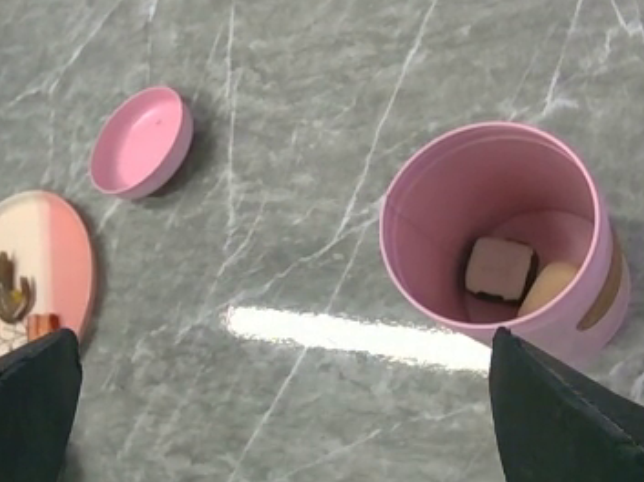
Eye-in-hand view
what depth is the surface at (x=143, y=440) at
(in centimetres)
59.7 cm
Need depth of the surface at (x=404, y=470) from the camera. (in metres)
0.489 m
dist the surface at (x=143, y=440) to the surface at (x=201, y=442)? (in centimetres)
6.1 cm
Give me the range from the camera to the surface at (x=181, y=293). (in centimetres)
61.8 cm
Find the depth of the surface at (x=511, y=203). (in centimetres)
46.1 cm
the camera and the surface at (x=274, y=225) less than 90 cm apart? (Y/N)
Y
